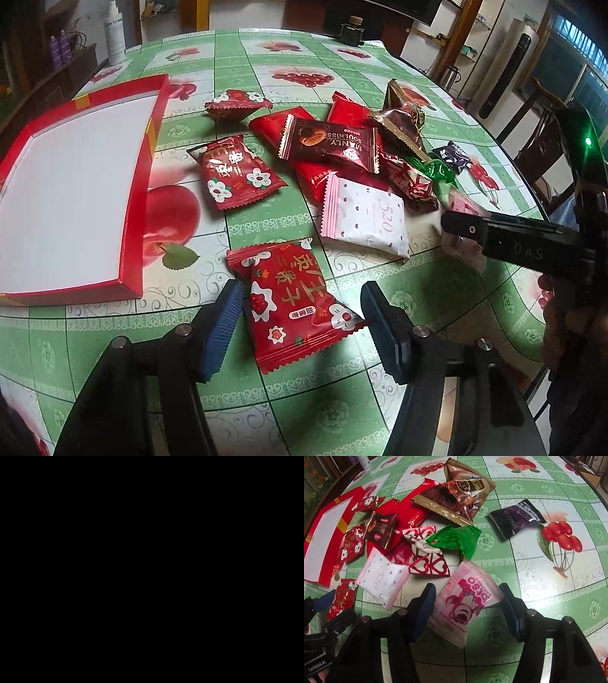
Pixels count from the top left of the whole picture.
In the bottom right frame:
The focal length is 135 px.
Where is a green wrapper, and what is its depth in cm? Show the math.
Position in the image: (457, 537)
Edge pixels: (437, 531), (477, 544)
Size in the image = sqrt((477 - 437)**2 + (544 - 531)**2) = 42 px
Real size ~ 4.3 cm
Distance from the camera = focal length * real size / size in the image = 135 * 4.3 / 42 = 13.8 cm
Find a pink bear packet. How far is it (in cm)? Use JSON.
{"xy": [466, 602], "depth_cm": 10.1}
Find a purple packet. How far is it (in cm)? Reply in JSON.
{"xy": [516, 518], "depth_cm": 14.5}
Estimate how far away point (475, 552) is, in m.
0.147
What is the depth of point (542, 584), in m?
0.121
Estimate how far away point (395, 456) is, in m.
0.377
